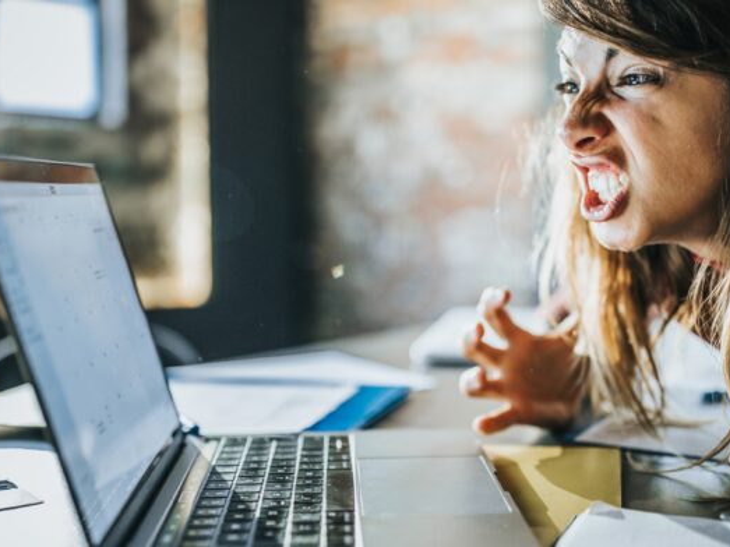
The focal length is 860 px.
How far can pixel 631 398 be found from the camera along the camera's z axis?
95cm

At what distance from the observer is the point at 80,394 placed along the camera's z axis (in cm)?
56

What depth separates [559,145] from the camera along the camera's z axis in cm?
106

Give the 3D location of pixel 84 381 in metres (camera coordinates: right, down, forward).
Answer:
(-0.18, 0.07, 0.58)

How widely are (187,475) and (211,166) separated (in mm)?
2681

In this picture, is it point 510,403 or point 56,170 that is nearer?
point 56,170

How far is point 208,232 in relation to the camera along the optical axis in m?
3.33

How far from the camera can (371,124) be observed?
3262 mm

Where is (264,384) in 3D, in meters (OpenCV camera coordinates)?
(-0.14, 0.15, 1.19)

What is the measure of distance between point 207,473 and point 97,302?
6.5 inches

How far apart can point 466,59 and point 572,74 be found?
7.24 ft

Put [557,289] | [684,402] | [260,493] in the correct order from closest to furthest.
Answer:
[260,493]
[684,402]
[557,289]

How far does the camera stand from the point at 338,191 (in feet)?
11.1

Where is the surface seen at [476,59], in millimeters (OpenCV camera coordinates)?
(396, -760, 3011)

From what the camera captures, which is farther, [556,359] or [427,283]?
[427,283]

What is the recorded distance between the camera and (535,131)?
3.88 ft

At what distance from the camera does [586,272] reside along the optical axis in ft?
3.56

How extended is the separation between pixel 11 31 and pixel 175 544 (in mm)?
2602

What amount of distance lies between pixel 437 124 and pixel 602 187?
2230 millimetres

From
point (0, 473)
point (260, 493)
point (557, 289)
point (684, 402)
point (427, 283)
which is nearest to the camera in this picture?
point (260, 493)

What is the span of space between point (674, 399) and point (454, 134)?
6.95 feet

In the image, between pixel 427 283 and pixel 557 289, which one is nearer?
pixel 557 289

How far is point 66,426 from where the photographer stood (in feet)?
1.69
